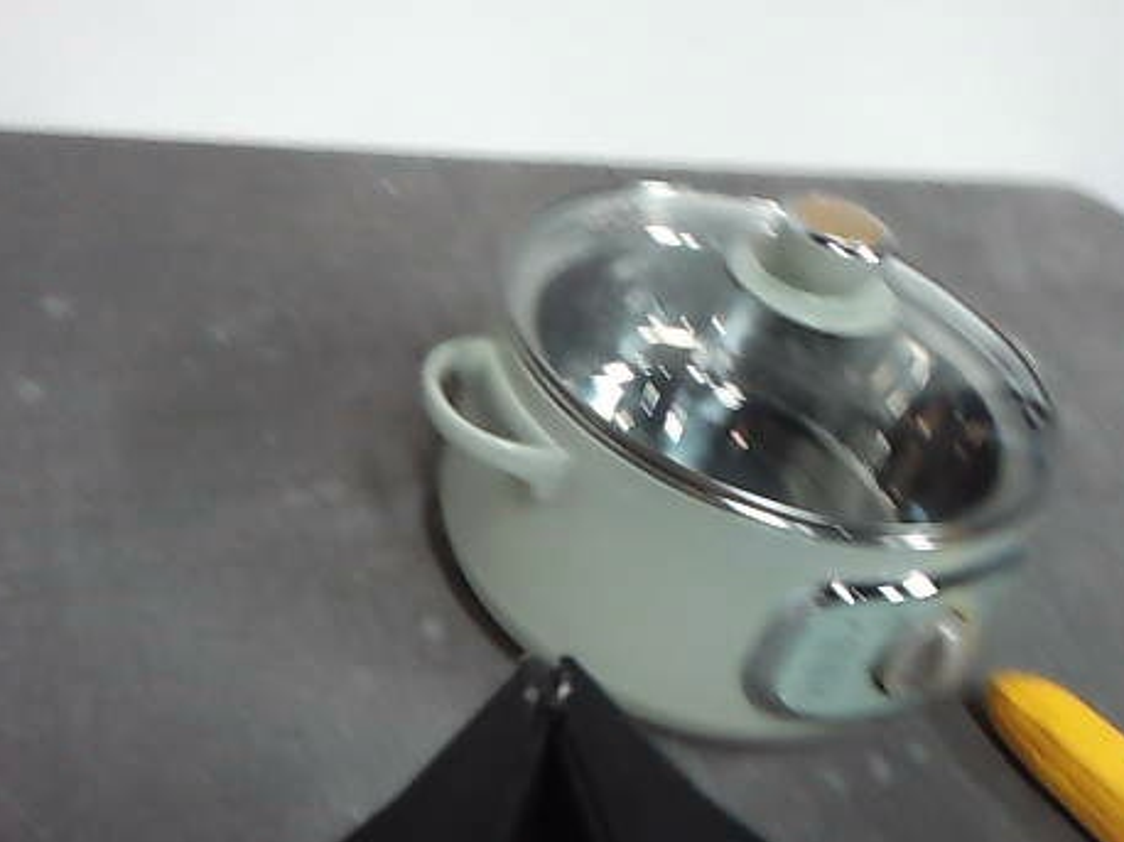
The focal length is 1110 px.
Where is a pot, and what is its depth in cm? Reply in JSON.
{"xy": [744, 462], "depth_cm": 56.6}
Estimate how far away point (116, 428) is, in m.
0.52
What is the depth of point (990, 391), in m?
0.50
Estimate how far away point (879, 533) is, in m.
0.38
